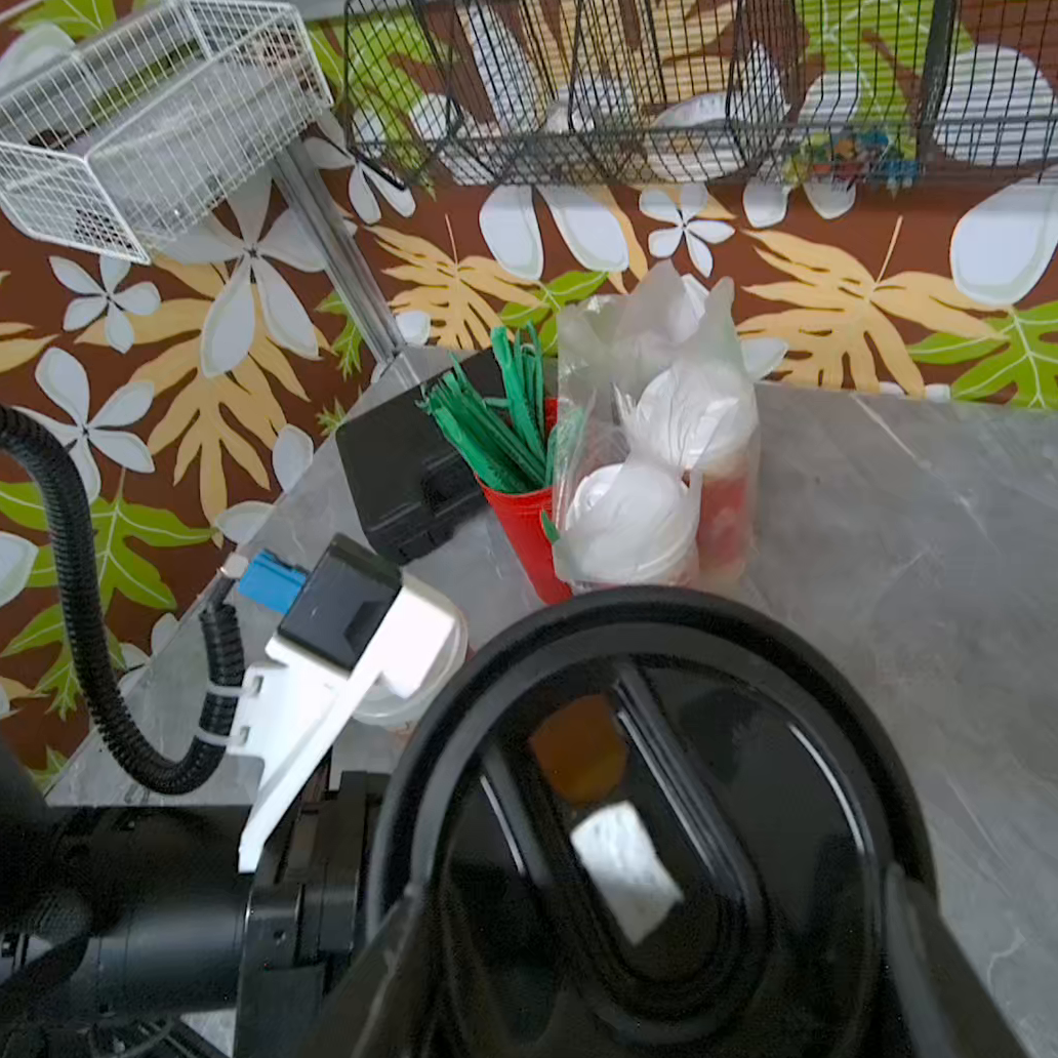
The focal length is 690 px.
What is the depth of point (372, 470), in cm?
73.2
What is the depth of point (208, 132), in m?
0.59
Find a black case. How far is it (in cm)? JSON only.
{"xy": [415, 492], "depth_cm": 69.6}
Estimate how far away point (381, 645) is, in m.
0.21
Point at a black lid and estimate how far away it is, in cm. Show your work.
Pixel: (661, 1026)
Edge pixels: (372, 871), (931, 876)
Size in pixels = sqrt((931 - 372)^2 + (876 - 871)^2) = 559 px
True size: about 7.8 cm
Depth = focal length * true size / size in pixels = 690 * 7.8 / 559 = 9.6 cm
